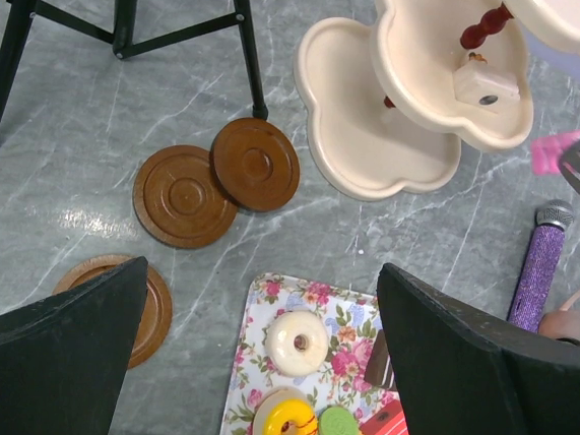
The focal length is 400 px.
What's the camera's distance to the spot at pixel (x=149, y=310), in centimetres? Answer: Its depth is about 38.0 centimetres.
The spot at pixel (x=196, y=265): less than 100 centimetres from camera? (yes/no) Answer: Yes
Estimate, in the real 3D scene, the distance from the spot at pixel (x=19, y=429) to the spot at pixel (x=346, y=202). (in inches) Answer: approx 18.0 inches
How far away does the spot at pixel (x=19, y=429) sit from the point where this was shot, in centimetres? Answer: Somewhere near 7.4 centimetres.
